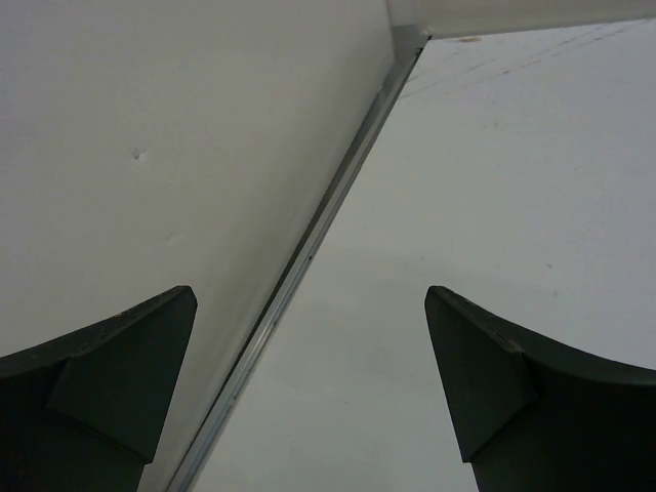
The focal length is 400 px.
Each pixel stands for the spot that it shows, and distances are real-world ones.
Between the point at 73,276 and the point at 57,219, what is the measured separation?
38mm

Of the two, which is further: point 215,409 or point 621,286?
point 215,409

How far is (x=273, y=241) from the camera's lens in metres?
0.442

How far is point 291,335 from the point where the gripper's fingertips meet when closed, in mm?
214

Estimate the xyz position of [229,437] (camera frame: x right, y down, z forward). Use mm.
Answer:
(-73, 149, 320)

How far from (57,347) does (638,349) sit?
316 mm

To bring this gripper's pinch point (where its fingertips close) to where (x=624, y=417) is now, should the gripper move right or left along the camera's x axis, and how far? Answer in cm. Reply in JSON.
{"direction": "right", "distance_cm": 4.5}

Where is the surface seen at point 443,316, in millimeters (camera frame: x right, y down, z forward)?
(40, 21, 131)

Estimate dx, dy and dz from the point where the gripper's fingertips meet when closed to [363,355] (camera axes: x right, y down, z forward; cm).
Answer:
(3.9, 6.6, 17.1)

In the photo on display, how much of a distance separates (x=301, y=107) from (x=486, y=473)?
0.414 m

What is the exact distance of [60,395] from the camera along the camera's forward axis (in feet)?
0.251

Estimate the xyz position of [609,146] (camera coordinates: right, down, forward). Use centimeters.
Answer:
(25.8, -9.4, 35.3)

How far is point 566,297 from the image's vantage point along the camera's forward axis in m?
0.290

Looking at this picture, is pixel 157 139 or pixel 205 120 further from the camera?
pixel 205 120

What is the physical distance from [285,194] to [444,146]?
7.05 inches

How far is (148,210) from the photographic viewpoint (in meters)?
0.297

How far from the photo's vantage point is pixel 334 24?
47.4 cm

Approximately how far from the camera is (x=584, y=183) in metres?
0.339

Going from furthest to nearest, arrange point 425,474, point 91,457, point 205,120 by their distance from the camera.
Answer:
point 205,120 > point 425,474 > point 91,457

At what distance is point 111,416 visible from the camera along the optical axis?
0.094 metres

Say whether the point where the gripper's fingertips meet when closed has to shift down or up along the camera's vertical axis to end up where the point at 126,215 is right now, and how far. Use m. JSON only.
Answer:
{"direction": "up", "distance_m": 0.042}

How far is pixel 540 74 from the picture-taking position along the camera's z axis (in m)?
0.436

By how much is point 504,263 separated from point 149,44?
0.313 meters

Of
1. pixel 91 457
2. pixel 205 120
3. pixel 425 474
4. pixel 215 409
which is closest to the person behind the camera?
pixel 91 457

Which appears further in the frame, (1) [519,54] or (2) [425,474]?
(1) [519,54]

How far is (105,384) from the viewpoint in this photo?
3.60 inches

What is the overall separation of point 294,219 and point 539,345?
0.395 m
